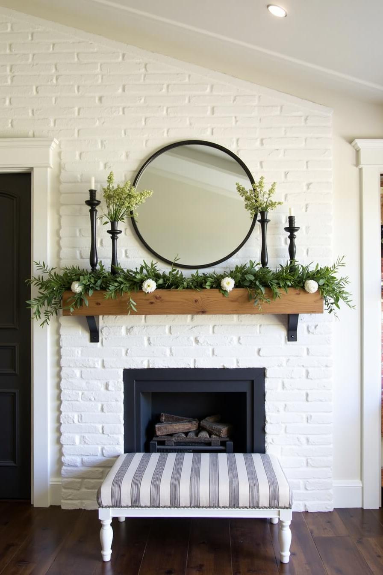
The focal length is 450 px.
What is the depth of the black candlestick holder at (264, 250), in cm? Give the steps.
Edges: (264, 211), (262, 266)
Real span: about 30.6 cm
Span in pixels = sqrt((264 - 262)^2 + (266 - 211)^2) = 55 px
Depth = focal length * real span / span in pixels = 450 * 30.6 / 55 = 250.4 cm
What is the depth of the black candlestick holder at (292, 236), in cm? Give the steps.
Edges: (294, 216), (289, 260)
Real span: about 24.2 cm
Span in pixels = sqrt((294 - 289)^2 + (260 - 216)^2) = 44 px
Depth = focal length * real span / span in pixels = 450 * 24.2 / 44 = 247.5 cm
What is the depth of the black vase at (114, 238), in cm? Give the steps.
Edges: (112, 221), (117, 273)
Real span: about 28.6 cm
Span in pixels = sqrt((117 - 112)^2 + (273 - 221)^2) = 52 px
Depth = focal length * real span / span in pixels = 450 * 28.6 / 52 = 247.5 cm
